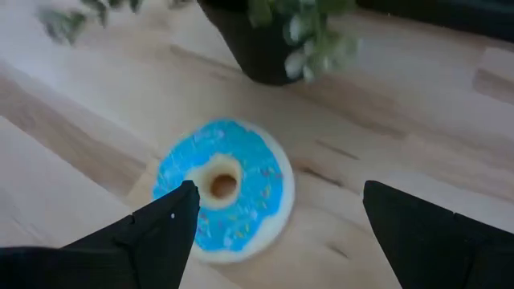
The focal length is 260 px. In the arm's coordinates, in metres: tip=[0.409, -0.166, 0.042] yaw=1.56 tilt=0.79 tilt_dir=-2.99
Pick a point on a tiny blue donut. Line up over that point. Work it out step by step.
Tiny blue donut: pixel (230, 149)
Going straight down, the gripper lands at: (287, 205)
Error right in the picture ≈ -0.030 m
Error up in the picture ≈ 0.031 m
Picture right, in the arm's axes = (cos(yaw), sin(yaw)) = (cos(1.56), sin(1.56)) = (0.011, 1.000)
Picture up, in the arm's axes = (-sin(yaw), cos(yaw)) = (-1.000, 0.011)
Move = error right × picture right + error up × picture up = -0.030 × (0.011, 1.000) + 0.031 × (-1.000, 0.011) = (-0.031, -0.030) m
Target = tip + move = (0.409, -0.166) + (-0.031, -0.030) = (0.378, -0.196) m
Length of the move = √((-0.031)² + (-0.030)²) = 0.043 m
Lined up before the move (within 0.02 m)? 0.043 ≥ 0.02, so no
